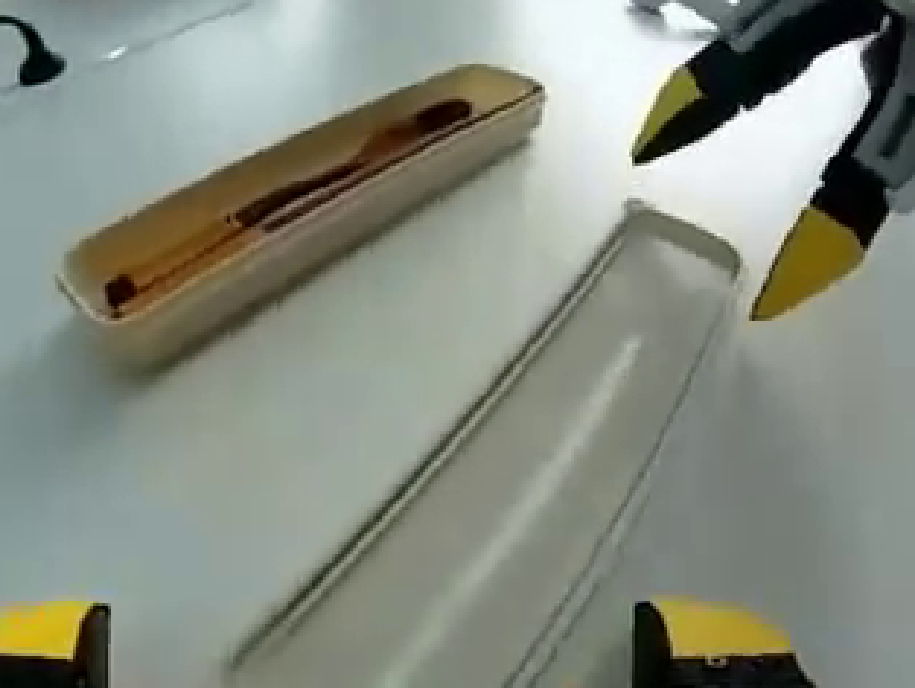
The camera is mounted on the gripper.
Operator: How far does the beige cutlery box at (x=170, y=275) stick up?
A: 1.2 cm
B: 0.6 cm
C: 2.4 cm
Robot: C
